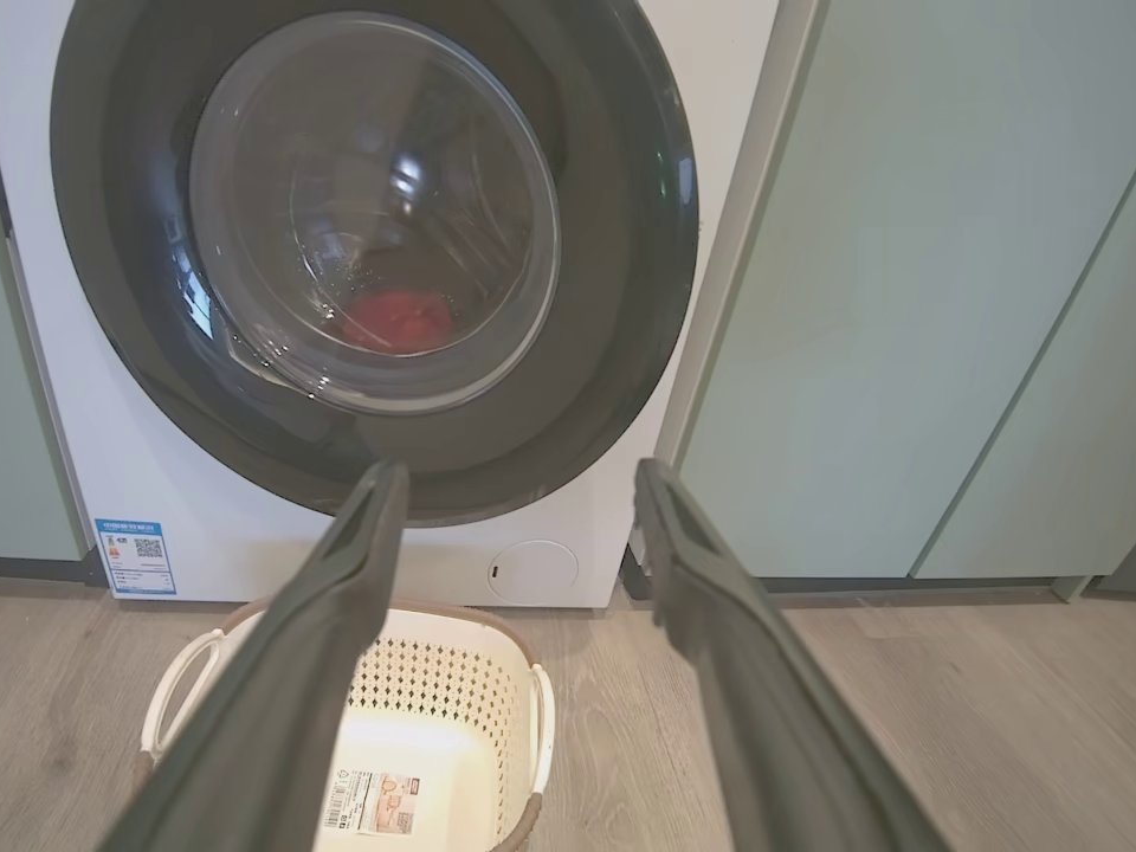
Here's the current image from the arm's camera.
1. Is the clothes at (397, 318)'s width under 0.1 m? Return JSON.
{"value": true}
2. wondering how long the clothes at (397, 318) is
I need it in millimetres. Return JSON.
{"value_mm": 101}
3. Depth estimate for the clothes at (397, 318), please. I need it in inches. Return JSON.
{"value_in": 22.0}
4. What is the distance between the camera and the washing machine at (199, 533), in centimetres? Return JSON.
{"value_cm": 63.6}
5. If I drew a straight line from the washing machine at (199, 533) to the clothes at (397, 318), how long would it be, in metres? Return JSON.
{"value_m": 0.335}
